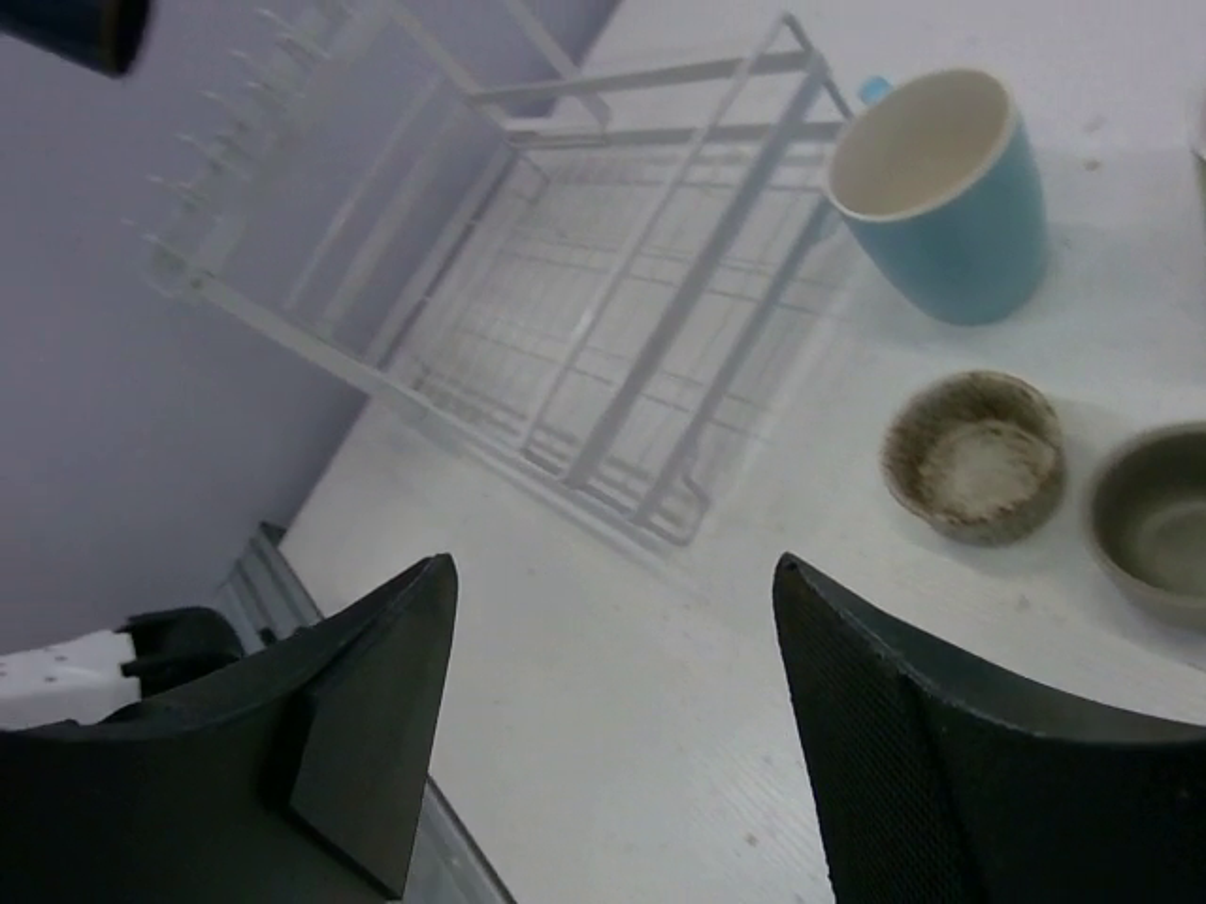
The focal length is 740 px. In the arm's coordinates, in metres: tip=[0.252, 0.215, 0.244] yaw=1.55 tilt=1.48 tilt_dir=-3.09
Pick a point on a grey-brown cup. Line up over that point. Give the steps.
Grey-brown cup: pixel (1144, 503)
Spot straight below the gripper: (962, 752)
Gap right in the picture ≈ 0.093 m
Gap up in the picture ≈ 0.074 m
Picture right, in the arm's axes = (cos(yaw), sin(yaw)) = (cos(1.55), sin(1.55)) = (0.021, 1.000)
Picture up, in the arm's axes = (-sin(yaw), cos(yaw)) = (-1.000, 0.021)
Move = gap right × picture right + gap up × picture up = 0.093 × (0.021, 1.000) + 0.074 × (-1.000, 0.021) = (-0.072, 0.095) m
Target = tip + move = (0.252, 0.215) + (-0.072, 0.095) = (0.180, 0.310) m
Length of the move = √((-0.072)² + 0.095²) = 0.119 m
Lined up before moving (within 0.02 m)? 0.119 ≥ 0.02, so no
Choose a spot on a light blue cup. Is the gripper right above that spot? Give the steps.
Light blue cup: pixel (973, 255)
Spot straight below the gripper: (962, 752)
Gap right in the picture ≈ 0.072 m
Gap up in the picture ≈ 0.188 m
Picture right, in the arm's axes = (cos(yaw), sin(yaw)) = (cos(1.55), sin(1.55)) = (0.021, 1.000)
Picture up, in the arm's axes = (-sin(yaw), cos(yaw)) = (-1.000, 0.021)
Move = gap right × picture right + gap up × picture up = 0.072 × (0.021, 1.000) + 0.188 × (-1.000, 0.021) = (-0.186, 0.076) m
Target = tip + move = (0.252, 0.215) + (-0.186, 0.076) = (0.066, 0.291) m
Length of the move = √((-0.186)² + 0.076²) = 0.201 m
Lined up (within 0.02 m)? 0.201 ≥ 0.02, so no
